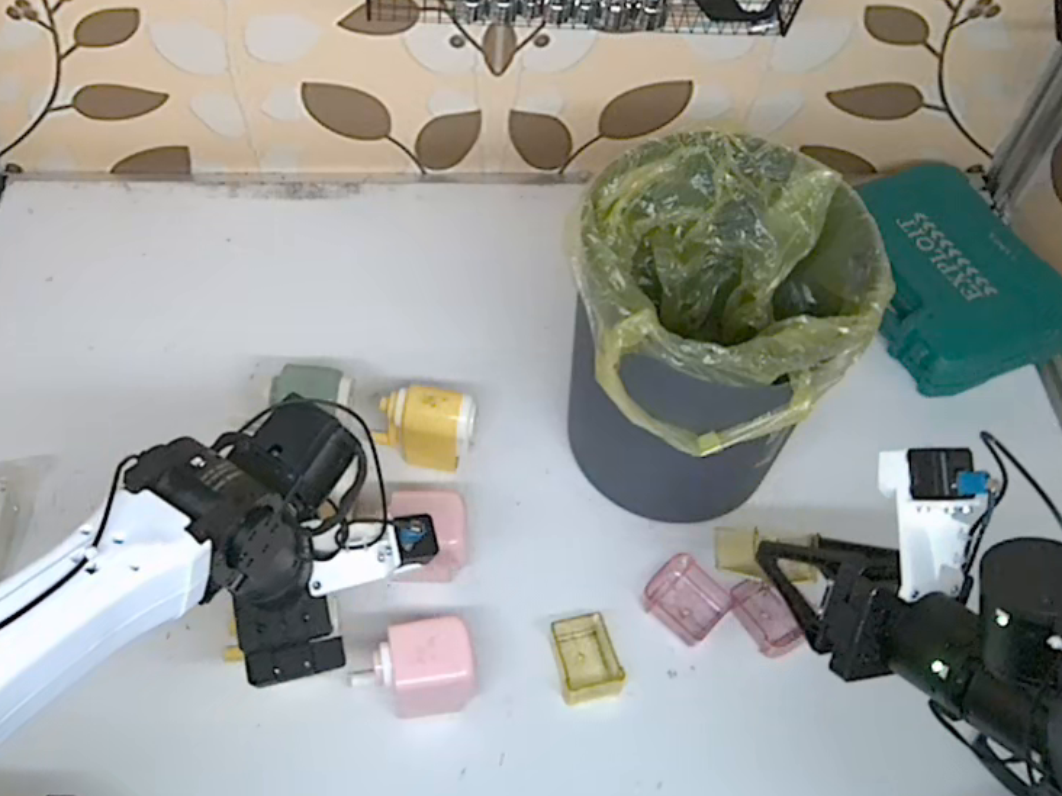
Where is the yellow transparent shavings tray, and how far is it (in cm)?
(592, 670), 87.5 cm
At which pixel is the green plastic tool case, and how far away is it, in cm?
(978, 297), 105.6 cm
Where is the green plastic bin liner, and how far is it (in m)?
(723, 277), 0.905 m
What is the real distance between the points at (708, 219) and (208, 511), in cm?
46.8
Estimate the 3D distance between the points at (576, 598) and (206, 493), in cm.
44.2
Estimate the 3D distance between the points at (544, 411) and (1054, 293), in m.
0.530
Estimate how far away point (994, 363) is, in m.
1.035
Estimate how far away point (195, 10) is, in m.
1.089
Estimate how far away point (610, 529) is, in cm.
95.6
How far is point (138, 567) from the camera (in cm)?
53.6
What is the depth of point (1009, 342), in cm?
104.4
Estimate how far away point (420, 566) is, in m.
0.763
